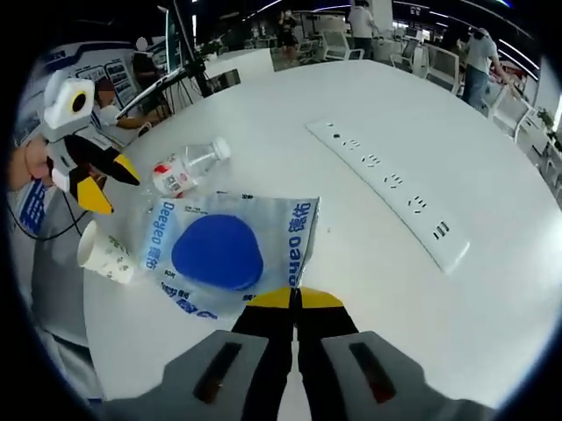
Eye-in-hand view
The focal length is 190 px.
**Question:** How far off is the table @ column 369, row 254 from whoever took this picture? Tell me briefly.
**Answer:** The camera is 15.6 centimeters from the table @ column 369, row 254.

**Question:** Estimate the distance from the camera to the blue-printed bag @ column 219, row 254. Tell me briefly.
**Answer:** Approximately 15.5 centimeters.

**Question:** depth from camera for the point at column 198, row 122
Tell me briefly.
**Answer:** 40.2 centimeters, roughly.

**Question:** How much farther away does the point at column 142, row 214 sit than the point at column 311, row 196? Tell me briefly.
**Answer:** Around 3.3 centimeters, I think.

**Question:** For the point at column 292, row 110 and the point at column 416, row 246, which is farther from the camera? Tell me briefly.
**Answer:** The point at column 292, row 110 is more distant.

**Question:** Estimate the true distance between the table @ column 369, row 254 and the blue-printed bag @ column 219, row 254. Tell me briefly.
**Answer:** It comes to 13.6 centimeters.

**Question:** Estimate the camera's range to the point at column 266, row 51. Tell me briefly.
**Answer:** Its depth is about 141.1 centimeters.

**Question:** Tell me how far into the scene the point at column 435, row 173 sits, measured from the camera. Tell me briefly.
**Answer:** Somewhere near 19.6 centimeters.

